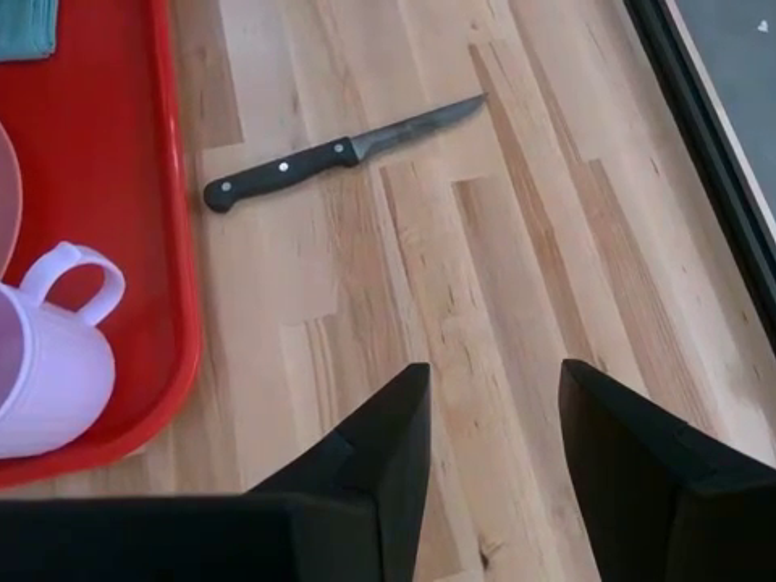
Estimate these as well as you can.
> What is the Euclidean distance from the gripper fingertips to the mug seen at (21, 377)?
Approximately 22.8 cm.
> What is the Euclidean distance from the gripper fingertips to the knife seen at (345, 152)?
Approximately 28.8 cm.
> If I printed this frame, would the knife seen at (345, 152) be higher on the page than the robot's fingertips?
Yes.
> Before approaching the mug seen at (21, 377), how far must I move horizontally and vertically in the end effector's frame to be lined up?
19.5 cm left / 5.8 cm down.
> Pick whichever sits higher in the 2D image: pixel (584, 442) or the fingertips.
The fingertips.
